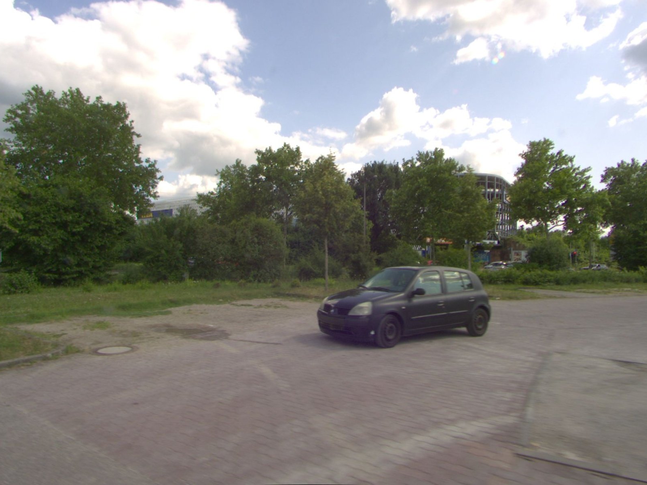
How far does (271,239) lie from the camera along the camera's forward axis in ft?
79.7

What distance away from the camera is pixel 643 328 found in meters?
10.1

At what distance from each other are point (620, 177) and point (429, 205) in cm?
3096

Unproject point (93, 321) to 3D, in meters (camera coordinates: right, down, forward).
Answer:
(-5.31, 1.76, 8.92)

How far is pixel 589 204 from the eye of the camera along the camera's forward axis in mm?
41478

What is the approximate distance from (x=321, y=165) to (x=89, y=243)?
1231cm

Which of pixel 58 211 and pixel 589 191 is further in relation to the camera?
pixel 589 191

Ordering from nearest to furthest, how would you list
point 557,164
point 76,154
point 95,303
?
1. point 95,303
2. point 76,154
3. point 557,164

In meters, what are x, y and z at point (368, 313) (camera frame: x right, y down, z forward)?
(0.77, 1.16, 6.76)

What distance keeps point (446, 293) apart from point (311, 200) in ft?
32.1

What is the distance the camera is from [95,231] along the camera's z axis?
19.5 meters

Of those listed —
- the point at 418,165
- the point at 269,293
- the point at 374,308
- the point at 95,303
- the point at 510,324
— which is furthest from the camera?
the point at 418,165

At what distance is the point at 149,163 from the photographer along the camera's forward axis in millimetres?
27975

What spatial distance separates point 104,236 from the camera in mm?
20361

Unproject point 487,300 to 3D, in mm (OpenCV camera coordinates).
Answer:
(3403, 1170, 8373)

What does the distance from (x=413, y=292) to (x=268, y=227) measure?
17.4m

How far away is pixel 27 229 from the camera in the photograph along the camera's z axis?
1711 cm

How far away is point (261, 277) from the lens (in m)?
22.3

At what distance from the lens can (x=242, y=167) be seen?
105 ft

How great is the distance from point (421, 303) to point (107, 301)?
30.7ft

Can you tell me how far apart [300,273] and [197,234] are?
6823mm

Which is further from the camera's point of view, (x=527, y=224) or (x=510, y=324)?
(x=527, y=224)

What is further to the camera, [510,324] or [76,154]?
[76,154]
